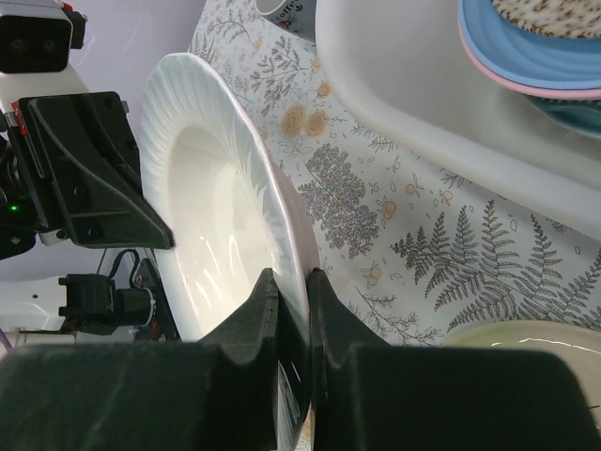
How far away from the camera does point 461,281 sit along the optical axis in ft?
0.90

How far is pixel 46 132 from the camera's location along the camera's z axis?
9.06 inches

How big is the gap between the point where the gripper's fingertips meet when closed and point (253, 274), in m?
0.06

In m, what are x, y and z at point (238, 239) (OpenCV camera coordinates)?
(-0.035, 0.005, 0.207)

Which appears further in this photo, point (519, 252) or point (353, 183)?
point (353, 183)

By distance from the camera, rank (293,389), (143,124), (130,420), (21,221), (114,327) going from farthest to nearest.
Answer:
1. (114,327)
2. (21,221)
3. (143,124)
4. (293,389)
5. (130,420)

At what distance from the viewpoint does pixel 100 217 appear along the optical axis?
0.25m

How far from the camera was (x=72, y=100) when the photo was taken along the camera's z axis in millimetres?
242

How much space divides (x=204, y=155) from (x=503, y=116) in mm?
214

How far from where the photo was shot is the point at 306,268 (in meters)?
0.12

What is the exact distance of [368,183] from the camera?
0.35 m

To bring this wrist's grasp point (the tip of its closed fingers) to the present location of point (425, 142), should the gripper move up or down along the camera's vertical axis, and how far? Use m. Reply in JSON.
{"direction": "up", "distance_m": 0.055}

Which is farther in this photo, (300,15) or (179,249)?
(300,15)

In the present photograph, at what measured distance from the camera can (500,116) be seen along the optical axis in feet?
0.87

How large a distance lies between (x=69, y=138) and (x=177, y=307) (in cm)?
12.6

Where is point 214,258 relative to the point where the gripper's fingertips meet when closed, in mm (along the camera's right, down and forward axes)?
(-51, -1, 76)

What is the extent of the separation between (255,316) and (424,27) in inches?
8.80

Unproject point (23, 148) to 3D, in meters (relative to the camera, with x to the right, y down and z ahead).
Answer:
(-0.180, -0.052, 0.236)

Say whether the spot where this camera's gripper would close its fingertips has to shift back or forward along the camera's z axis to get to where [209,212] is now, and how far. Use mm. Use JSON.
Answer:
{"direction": "forward", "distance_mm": 71}

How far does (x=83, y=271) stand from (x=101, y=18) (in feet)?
1.82

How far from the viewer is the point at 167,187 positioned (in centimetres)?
21.6

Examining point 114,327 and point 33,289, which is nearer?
point 33,289

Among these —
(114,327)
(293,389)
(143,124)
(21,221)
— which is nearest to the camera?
(293,389)

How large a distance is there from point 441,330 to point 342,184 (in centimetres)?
16.5

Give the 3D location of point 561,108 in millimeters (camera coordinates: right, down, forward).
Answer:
(137, -64, 192)

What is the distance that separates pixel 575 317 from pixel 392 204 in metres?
0.15

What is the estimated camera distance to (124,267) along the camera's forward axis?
29.43 inches
